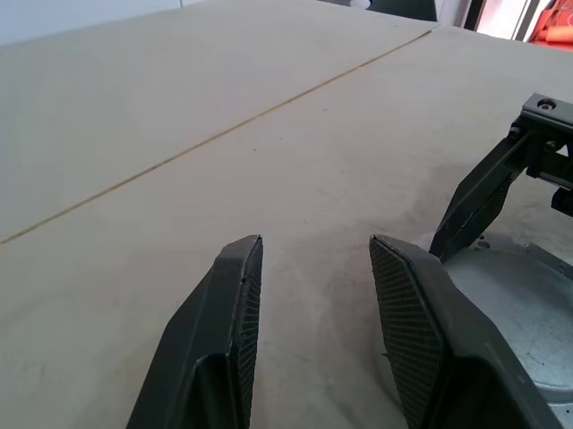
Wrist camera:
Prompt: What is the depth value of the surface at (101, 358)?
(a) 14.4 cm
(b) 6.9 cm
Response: (a) 14.4 cm

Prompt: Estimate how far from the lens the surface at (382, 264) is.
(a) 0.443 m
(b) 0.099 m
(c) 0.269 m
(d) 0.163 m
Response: (b) 0.099 m

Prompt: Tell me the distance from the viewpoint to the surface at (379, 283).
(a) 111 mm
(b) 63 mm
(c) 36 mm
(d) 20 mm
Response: (a) 111 mm

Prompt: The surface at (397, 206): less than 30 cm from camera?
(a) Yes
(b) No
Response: (a) Yes

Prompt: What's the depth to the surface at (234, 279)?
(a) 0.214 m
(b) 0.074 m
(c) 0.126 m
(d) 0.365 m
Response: (b) 0.074 m

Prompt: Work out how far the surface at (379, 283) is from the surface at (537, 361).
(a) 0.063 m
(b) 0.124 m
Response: (a) 0.063 m

